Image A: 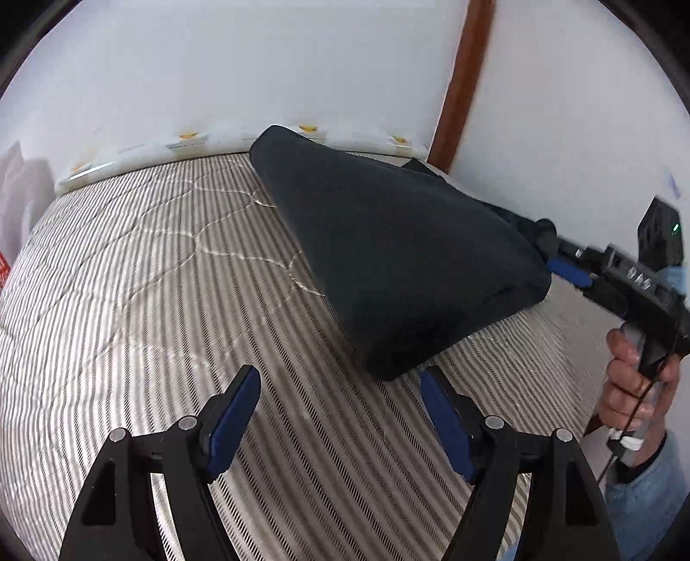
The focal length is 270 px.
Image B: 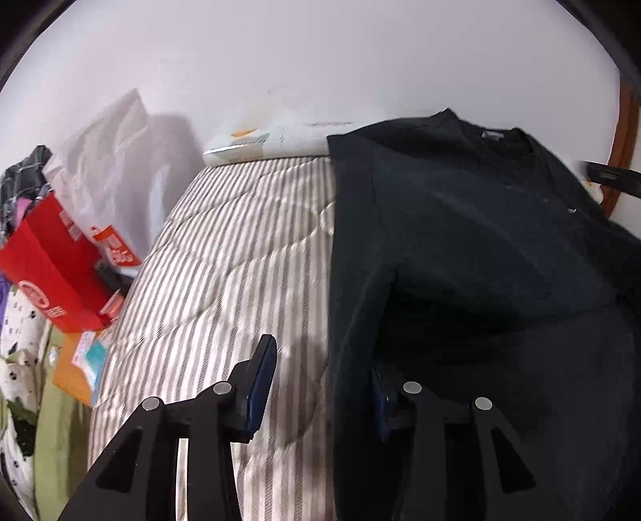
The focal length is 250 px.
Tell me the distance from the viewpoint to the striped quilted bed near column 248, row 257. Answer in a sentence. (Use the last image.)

From the lens, the striped quilted bed near column 248, row 257 is about 19.3cm away.

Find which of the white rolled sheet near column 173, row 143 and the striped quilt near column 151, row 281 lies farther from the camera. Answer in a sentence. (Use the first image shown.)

Comparing the white rolled sheet near column 173, row 143 with the striped quilt near column 151, row 281, the object at greater depth is the white rolled sheet.

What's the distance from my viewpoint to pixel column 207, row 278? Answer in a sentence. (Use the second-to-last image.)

From the lens, pixel column 207, row 278 is about 19.6cm away.

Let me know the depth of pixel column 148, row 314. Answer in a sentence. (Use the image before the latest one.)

The distance between the camera and pixel column 148, row 314 comes out to 16.0cm.

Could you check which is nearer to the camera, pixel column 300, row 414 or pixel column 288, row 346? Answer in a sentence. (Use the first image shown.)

Of pixel column 300, row 414 and pixel column 288, row 346, the one in front from the camera's view is pixel column 300, row 414.

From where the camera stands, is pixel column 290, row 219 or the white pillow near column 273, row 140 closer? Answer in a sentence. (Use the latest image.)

Of pixel column 290, row 219 and the white pillow near column 273, row 140, the lower depth value goes to pixel column 290, row 219.

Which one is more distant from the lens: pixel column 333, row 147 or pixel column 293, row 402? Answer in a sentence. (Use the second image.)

Out of pixel column 333, row 147 and pixel column 293, row 402, the one further from the camera is pixel column 333, row 147.

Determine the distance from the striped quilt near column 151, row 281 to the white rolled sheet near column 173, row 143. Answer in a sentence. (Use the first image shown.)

The vector from the striped quilt near column 151, row 281 to the white rolled sheet near column 173, row 143 has a length of 34.0cm.

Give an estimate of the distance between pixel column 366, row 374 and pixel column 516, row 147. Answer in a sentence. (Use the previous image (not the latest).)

Pixel column 366, row 374 and pixel column 516, row 147 are 70.3cm apart.

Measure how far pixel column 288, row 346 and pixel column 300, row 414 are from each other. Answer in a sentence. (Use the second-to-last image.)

The segment joining pixel column 288, row 346 and pixel column 300, row 414 has a length of 4.8cm.

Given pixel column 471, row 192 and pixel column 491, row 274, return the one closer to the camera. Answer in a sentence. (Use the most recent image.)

Comparing pixel column 471, row 192 with pixel column 491, row 274, the nearer to the camera is pixel column 491, row 274.

